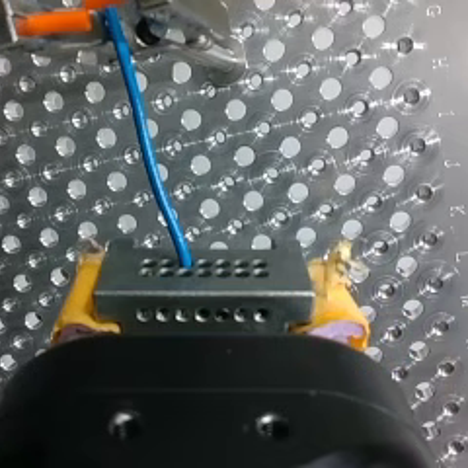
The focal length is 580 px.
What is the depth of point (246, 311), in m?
0.121
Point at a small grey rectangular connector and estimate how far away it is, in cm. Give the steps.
Location: (244, 291)
Opposite edges: (98, 286), (311, 286)
Size in the image = 311 − 98 = 213 px
Actual size ≈ 4.4 cm
Distance from the camera = focal length × actual size / size in the image = 580 × 4.4 / 213 = 12.0 cm
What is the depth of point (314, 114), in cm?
24.7
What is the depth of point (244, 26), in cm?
24.3
